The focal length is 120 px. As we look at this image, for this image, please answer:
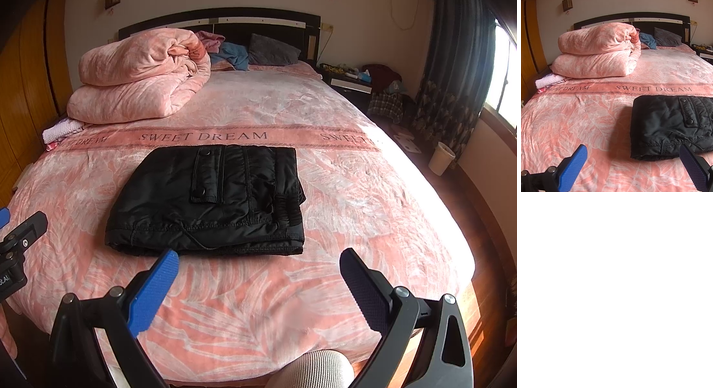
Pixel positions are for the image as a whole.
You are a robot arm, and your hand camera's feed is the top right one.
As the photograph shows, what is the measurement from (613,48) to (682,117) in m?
0.604

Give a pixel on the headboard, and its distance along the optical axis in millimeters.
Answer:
[633,19], 1528 millimeters

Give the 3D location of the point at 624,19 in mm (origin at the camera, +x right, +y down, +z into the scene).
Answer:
(64, -1233, 1556)

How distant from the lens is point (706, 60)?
4.426 feet

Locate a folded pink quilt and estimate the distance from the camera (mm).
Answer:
(595, 57), 735 mm

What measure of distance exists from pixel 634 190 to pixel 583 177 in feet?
0.498

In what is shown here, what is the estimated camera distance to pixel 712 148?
218mm

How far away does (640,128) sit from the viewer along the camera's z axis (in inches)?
11.59

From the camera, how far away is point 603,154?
12.54 inches

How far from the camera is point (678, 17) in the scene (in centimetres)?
135.3

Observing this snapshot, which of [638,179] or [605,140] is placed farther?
[605,140]

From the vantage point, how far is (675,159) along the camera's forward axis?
0.257m

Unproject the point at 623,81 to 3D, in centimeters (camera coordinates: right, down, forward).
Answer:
(3.5, -8.6, 68.0)

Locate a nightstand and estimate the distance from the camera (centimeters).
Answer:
[708,52], 129.4 centimeters

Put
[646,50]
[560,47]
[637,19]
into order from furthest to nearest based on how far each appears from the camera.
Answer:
1. [637,19]
2. [646,50]
3. [560,47]

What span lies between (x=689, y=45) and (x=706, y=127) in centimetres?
189.0

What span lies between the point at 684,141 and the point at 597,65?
65.2cm

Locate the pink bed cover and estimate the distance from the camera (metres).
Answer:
(595, 115), 0.468 metres

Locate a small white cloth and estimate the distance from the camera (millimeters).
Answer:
[546, 81], 802 millimeters

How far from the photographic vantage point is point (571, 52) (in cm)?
78.7

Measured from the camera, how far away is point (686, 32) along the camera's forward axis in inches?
56.95

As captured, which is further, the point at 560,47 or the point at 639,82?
the point at 560,47
